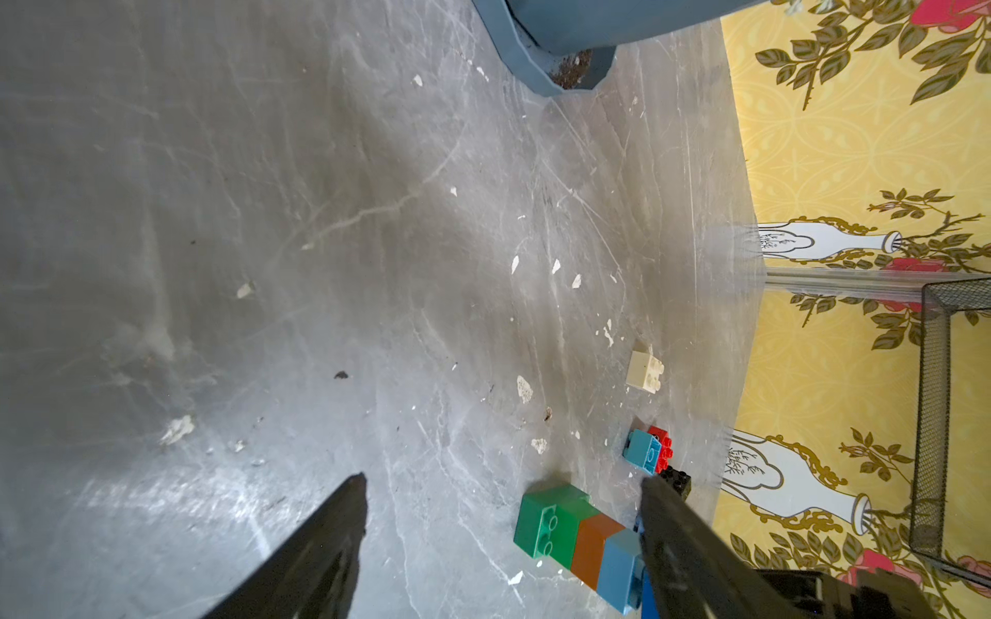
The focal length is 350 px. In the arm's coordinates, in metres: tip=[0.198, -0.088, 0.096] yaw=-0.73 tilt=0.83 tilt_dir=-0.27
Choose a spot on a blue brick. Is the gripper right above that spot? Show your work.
Blue brick: pixel (621, 572)
Spot straight below the gripper: (361, 398)
Error right in the image ≈ 0.126 m
Error up in the image ≈ -0.121 m
Image right, in the arm's axes = (cos(yaw), sin(yaw)) = (cos(-0.73), sin(-0.73)) = (0.745, -0.667)
Image up, in the arm's axes = (-sin(yaw), cos(yaw)) = (0.667, 0.745)
Move = error right * image right + error up * image up = 0.126 * (0.745, -0.667) + (-0.121) * (0.667, 0.745) = (0.013, -0.174) m
New position = tip + move = (0.198, -0.088) + (0.013, -0.174) = (0.211, -0.262) m
Distance to move = sqrt(0.013^2 + (-0.174)^2) = 0.174 m
Lined up (within 0.02 m)? 0.174 >= 0.02, so no
